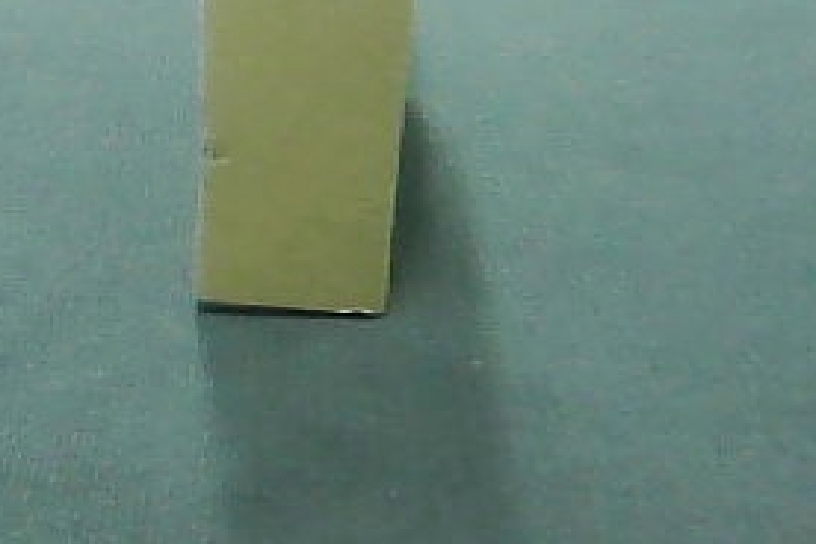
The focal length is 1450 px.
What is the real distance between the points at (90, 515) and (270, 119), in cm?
11.9
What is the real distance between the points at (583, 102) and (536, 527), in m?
0.315
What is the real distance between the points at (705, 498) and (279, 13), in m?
0.159
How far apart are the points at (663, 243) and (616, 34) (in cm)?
26.2
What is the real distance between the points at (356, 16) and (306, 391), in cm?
9.8
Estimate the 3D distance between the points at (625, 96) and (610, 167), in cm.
8.8
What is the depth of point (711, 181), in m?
0.513
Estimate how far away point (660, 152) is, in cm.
54.8
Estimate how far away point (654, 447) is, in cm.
35.1
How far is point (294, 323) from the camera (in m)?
0.407
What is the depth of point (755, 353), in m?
0.396
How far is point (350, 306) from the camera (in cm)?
40.5
